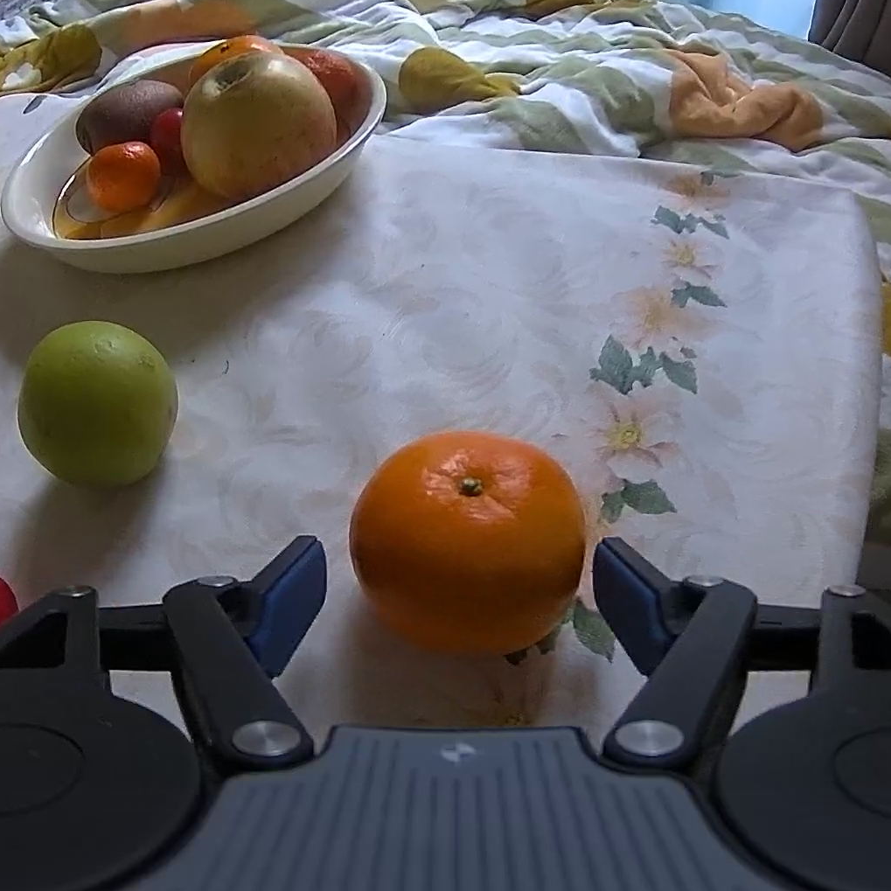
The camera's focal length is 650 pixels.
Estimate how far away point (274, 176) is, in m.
0.254
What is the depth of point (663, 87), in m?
0.655
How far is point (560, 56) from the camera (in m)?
0.796
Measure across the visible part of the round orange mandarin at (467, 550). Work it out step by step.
Physical size ≈ 4.8 cm
Endpoints: (462, 654), (473, 431)
Apparent size = √((473 − 462)² + (654 − 431)²) = 223 px
